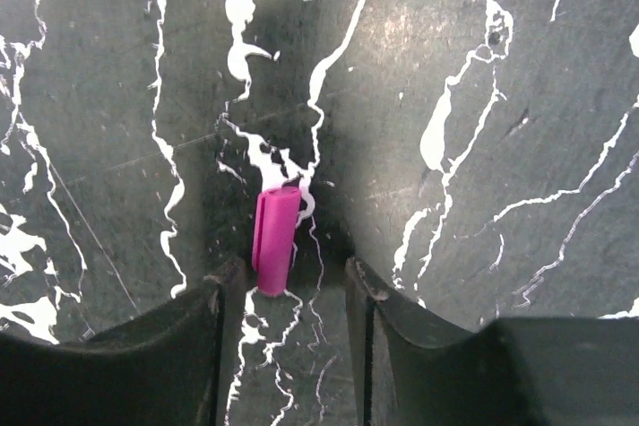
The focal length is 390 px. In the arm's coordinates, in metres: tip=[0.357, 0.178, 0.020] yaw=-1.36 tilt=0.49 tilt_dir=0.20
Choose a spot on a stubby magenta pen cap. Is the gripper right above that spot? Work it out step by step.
Stubby magenta pen cap: at (278, 205)
Where the gripper would land: (293, 265)
Offset right in the image ≈ -0.005 m
Offset up in the image ≈ 0.027 m
Image right, in the arm's axes = (cos(yaw), sin(yaw)) = (cos(-1.36), sin(-1.36)) = (0.209, -0.978)
Image up, in the arm's axes = (-sin(yaw), cos(yaw)) = (0.978, 0.209)
Move = offset right × image right + offset up × image up = -0.005 × (0.209, -0.978) + 0.027 × (0.978, 0.209) = (0.025, 0.011) m
Goal = tip + move = (0.357, 0.178) + (0.025, 0.011) = (0.382, 0.189) m
Length of the move = √(0.025² + 0.011²) = 0.027 m
Lined up (within 0.02 m)? 0.027 ≥ 0.02, so no
